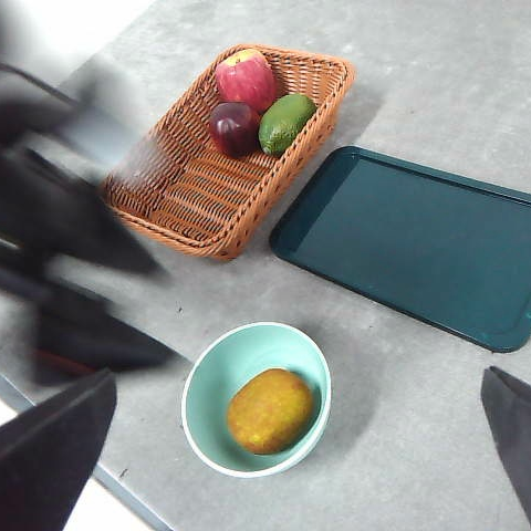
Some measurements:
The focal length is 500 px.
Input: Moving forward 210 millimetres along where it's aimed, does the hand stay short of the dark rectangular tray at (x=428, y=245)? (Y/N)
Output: Y
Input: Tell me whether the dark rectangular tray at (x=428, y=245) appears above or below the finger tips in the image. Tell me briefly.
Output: The dark rectangular tray at (x=428, y=245) appears above the finger tips in the image.
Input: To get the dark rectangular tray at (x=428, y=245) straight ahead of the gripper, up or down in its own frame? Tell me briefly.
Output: Go down.
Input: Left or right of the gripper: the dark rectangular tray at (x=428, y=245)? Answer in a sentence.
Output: To grasp the dark rectangular tray at (x=428, y=245), the jaws have to slide right.
